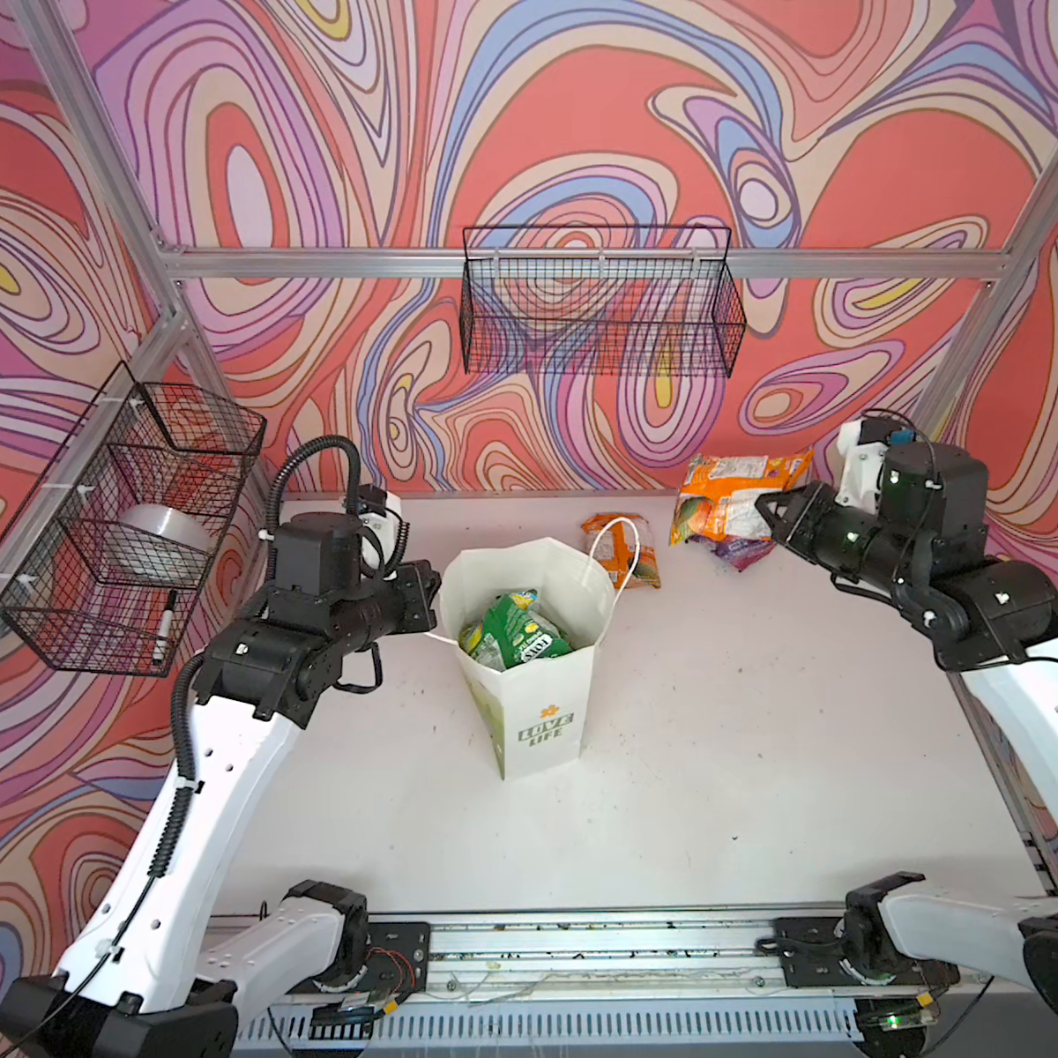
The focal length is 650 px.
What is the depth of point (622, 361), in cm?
107.9
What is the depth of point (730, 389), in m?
1.123
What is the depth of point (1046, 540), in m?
0.871
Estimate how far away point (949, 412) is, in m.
1.100
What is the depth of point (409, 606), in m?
0.621
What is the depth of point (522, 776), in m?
0.889
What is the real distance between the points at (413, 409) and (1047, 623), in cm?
95.6
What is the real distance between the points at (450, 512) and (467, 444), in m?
0.149
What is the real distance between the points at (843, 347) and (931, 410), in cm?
20.6
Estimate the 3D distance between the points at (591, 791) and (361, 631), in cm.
45.9
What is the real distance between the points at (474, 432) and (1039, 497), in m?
0.869
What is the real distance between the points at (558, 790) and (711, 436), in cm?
68.8
